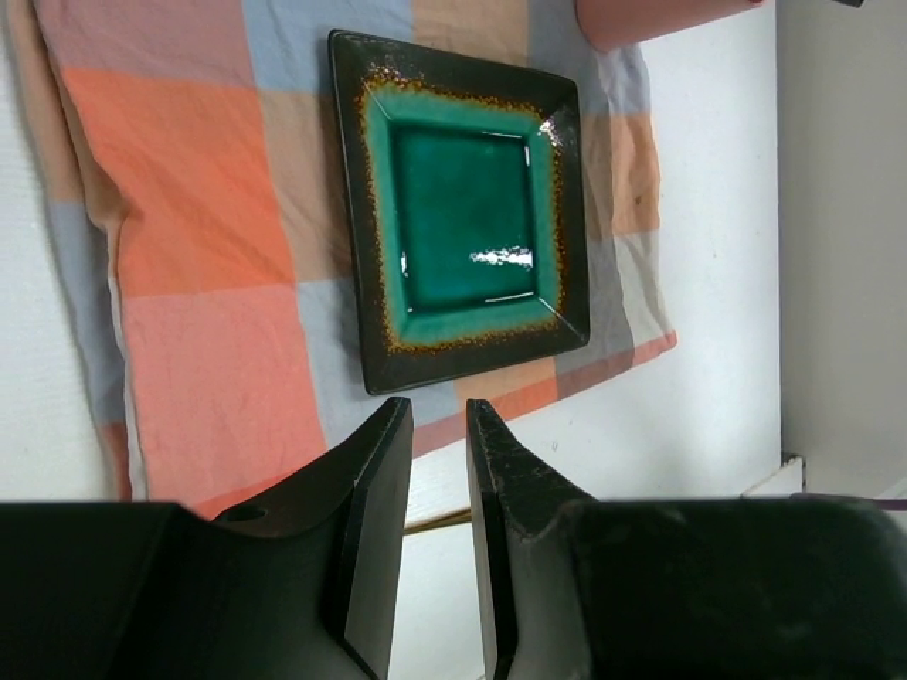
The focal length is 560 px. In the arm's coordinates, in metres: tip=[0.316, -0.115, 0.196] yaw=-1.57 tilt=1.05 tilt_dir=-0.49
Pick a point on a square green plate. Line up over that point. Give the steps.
Square green plate: pixel (461, 145)
Where the gripper would land: (235, 376)
Gap right in the picture ≈ 0.148 m
Gap up in the picture ≈ 0.148 m
Picture right, in the arm's axes = (cos(yaw), sin(yaw)) = (cos(-1.57), sin(-1.57)) = (0.001, -1.000)
Picture up, in the arm's axes = (-sin(yaw), cos(yaw)) = (1.000, 0.001)
Move = gap right * picture right + gap up * picture up = 0.148 * (0.001, -1.000) + 0.148 * (1.000, 0.001) = (0.148, -0.148) m
Goal = tip + move = (0.316, -0.115) + (0.148, -0.148) = (0.464, -0.263) m
Distance to move = sqrt(0.148^2 + (-0.148)^2) = 0.209 m
Lined up already (within 0.02 m)? 0.209 >= 0.02, so no
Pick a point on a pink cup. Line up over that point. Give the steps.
Pink cup: pixel (612, 24)
Where the gripper would land: (235, 376)
Gap right in the picture ≈ 0.282 m
Gap up in the picture ≈ 0.265 m
Picture right, in the arm's axes = (cos(yaw), sin(yaw)) = (cos(-1.57), sin(-1.57)) = (0.001, -1.000)
Picture up, in the arm's axes = (-sin(yaw), cos(yaw)) = (1.000, 0.001)
Move = gap right * picture right + gap up * picture up = 0.282 * (0.001, -1.000) + 0.265 * (1.000, 0.001) = (0.265, -0.282) m
Goal = tip + move = (0.316, -0.115) + (0.265, -0.282) = (0.581, -0.397) m
Distance to move = sqrt(0.265^2 + (-0.282)^2) = 0.387 m
Lined up already (within 0.02 m)? 0.387 >= 0.02, so no
